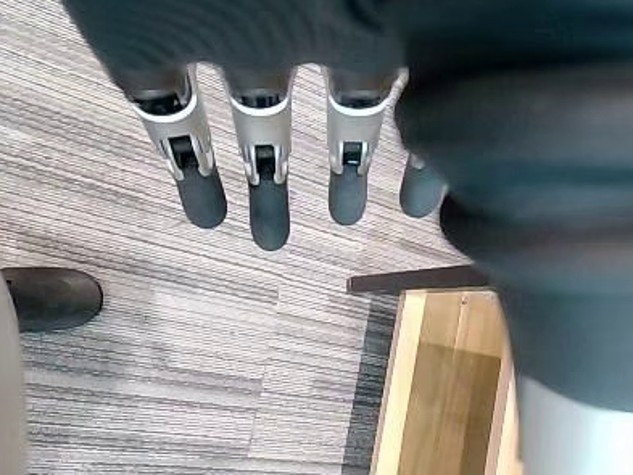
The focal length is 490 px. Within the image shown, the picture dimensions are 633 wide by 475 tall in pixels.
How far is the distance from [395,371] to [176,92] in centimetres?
49.8

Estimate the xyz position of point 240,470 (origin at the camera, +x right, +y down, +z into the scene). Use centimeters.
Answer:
(-9.1, 28.1, 54.8)

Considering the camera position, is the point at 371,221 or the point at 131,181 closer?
the point at 131,181

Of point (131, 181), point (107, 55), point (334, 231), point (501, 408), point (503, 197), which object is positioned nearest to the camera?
point (503, 197)

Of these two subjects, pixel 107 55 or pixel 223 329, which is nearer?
pixel 107 55

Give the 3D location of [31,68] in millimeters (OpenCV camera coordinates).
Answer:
(-280, -164, 491)

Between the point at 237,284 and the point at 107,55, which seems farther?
the point at 237,284

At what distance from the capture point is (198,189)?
15.9 cm

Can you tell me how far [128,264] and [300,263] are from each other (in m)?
0.209

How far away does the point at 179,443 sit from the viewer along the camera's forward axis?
0.518 m

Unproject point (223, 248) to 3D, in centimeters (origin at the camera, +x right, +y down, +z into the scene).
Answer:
(-11.0, 1.3, 56.7)

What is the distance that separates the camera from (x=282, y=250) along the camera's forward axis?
0.604m

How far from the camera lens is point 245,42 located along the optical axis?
0.274ft

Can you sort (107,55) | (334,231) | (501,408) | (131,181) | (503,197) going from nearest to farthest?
(503,197) → (107,55) → (501,408) → (131,181) → (334,231)

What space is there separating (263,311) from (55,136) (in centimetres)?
28.9

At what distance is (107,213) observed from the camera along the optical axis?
51.0 centimetres

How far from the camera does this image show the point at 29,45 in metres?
0.493

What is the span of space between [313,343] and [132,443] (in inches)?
9.64

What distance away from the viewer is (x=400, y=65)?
6.4cm

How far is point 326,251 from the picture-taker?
2.079 ft

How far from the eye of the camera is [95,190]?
50.7 cm

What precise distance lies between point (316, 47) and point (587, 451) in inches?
2.80

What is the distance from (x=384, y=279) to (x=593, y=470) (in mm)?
518
